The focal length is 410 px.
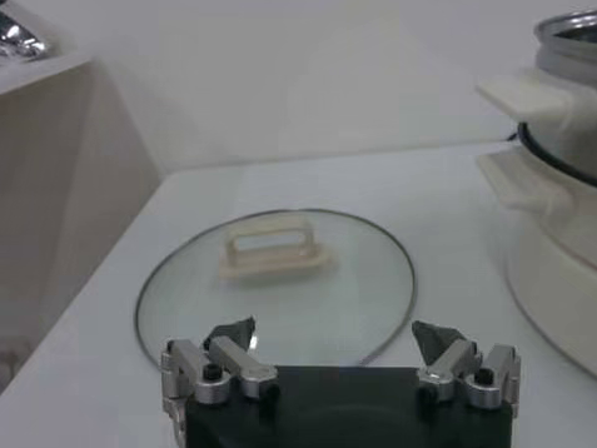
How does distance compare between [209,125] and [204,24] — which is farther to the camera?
[209,125]

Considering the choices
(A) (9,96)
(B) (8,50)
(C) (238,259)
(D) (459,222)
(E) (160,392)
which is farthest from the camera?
(A) (9,96)

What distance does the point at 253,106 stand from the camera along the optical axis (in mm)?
662

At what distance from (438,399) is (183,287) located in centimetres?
34.0

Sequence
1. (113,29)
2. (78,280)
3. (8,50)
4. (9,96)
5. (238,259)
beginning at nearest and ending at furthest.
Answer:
(238,259)
(8,50)
(113,29)
(9,96)
(78,280)

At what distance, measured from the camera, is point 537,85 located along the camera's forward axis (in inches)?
9.55

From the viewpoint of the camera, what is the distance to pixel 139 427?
1.003 feet

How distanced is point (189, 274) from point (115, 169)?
1.213 ft

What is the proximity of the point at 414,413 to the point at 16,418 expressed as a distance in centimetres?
33.3

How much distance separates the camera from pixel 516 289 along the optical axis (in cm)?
35.0

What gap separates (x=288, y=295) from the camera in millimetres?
405

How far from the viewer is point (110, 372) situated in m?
0.355

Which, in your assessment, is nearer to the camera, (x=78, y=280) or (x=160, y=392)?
(x=160, y=392)

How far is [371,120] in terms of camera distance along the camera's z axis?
0.662 meters

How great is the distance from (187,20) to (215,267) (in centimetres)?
37.6

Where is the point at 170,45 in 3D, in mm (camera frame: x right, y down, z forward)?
(-189, -264, 621)

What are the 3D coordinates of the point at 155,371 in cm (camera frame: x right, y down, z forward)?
(-11.8, 12.3, 34.8)

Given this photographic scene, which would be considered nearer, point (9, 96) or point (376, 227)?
point (376, 227)

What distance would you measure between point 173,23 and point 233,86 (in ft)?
0.391

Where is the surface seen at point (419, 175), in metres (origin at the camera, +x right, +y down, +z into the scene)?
(0.177, -0.070, 0.591)

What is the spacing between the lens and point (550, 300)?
0.973 feet

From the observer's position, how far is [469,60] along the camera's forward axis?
60.5cm

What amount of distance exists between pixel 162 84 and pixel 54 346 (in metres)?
0.420
